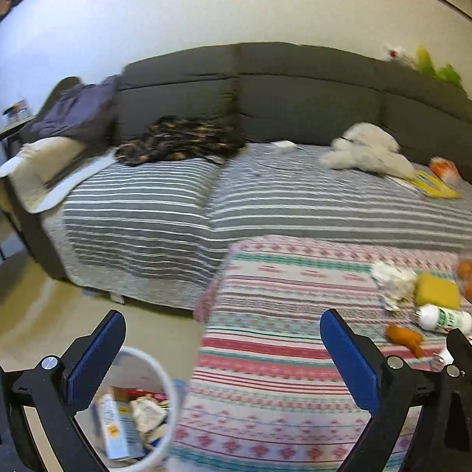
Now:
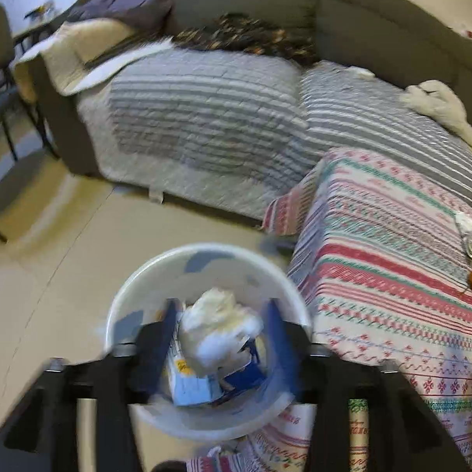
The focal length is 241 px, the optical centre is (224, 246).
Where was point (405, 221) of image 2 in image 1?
[296, 299]
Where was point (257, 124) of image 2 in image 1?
[170, 235]
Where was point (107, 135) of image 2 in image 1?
[68, 249]
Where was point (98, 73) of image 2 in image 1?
[54, 194]
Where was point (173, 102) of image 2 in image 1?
[108, 222]
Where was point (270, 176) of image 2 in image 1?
[194, 276]
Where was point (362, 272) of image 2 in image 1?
[231, 359]
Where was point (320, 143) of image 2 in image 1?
[223, 241]
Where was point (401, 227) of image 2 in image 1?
[288, 307]
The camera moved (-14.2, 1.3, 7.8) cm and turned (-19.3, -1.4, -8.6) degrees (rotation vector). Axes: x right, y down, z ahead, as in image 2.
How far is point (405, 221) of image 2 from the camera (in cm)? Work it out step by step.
Same point in image 1: (296, 299)
Lens distortion: too large to triangulate
Depth by eye ≈ 25.8 cm
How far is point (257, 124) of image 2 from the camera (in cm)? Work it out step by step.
Same point in image 1: (170, 235)
Lens distortion: too large to triangulate
Depth by eye ≈ 38.2 cm
